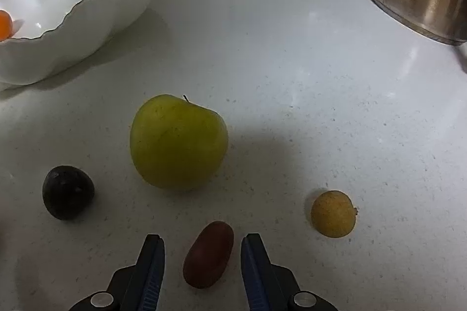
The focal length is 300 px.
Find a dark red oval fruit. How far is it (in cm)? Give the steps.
Pixel: (208, 253)
Opposite edges: (193, 287), (225, 222)
Size in the image = sqrt((225 - 193)**2 + (287 - 222)**2) = 72 px
Physical size ~ 3.3 cm
Distance = focal length * physical size / size in the image = 300 * 3.3 / 72 = 13.8 cm
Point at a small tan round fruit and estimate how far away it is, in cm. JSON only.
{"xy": [334, 213], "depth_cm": 13.1}
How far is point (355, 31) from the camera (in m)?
0.25
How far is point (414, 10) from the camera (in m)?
0.24
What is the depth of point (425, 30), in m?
0.25
